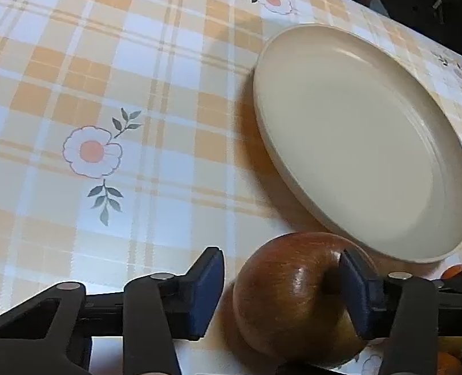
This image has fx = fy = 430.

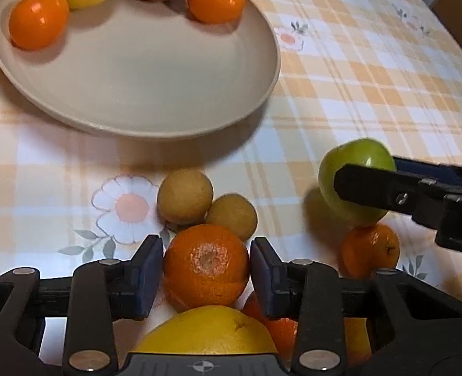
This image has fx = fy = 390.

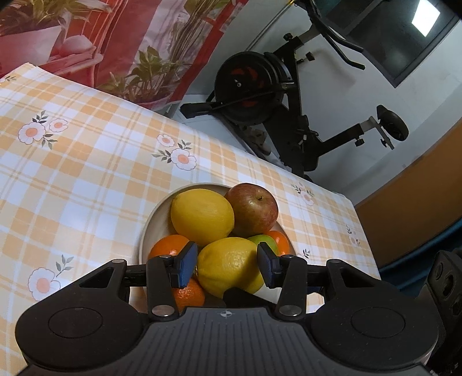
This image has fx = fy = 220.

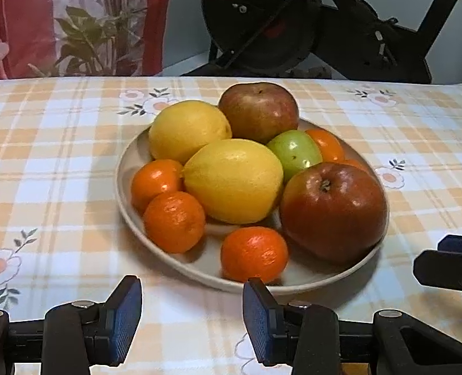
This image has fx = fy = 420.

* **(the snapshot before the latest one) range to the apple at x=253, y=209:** 224mm
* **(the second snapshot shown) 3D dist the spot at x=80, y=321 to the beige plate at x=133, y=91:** 179mm
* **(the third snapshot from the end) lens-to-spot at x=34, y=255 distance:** 167mm
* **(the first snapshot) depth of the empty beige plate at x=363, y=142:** 300mm
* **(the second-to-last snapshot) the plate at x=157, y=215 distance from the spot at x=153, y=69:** 612mm
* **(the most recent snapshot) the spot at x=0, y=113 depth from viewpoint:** 373mm
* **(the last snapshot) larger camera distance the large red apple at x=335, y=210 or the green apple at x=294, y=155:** the green apple
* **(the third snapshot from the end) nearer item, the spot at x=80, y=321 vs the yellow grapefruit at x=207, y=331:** the spot at x=80, y=321
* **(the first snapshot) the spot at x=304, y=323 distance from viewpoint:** 147mm
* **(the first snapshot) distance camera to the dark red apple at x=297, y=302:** 149mm
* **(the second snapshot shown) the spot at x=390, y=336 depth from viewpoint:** 73mm
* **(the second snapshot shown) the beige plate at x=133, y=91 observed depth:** 228mm
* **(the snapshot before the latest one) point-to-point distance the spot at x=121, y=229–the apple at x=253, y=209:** 135mm
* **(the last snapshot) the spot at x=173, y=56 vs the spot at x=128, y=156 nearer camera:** the spot at x=128, y=156
